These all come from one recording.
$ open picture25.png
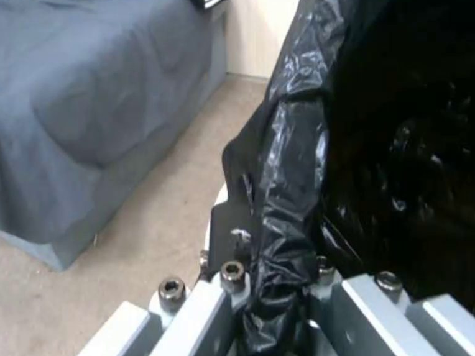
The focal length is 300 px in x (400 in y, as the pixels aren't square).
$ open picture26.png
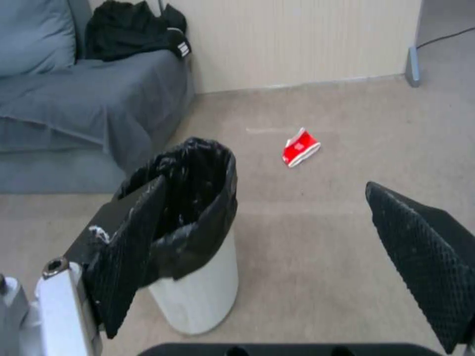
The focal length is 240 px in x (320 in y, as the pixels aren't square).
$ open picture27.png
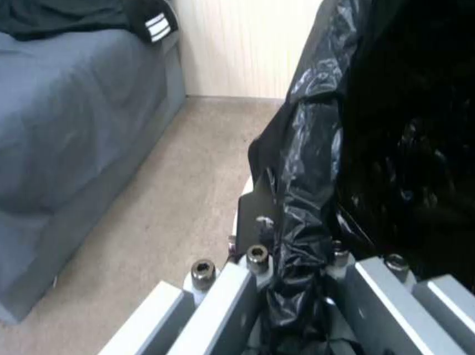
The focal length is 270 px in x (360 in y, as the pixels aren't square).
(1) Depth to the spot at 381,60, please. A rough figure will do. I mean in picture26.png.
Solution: approx. 127 cm
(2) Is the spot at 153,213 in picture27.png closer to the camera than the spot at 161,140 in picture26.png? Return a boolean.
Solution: true
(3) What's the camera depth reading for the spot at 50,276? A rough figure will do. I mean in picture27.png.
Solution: approx. 60 cm
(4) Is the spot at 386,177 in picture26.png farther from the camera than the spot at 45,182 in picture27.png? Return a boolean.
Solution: true
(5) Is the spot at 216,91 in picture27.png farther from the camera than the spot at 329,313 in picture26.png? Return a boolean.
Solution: true
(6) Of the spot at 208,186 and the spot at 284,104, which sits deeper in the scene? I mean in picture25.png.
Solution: the spot at 208,186
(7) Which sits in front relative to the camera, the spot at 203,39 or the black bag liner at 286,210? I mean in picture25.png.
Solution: the black bag liner at 286,210
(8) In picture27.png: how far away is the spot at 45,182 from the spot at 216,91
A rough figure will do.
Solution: approx. 64 cm
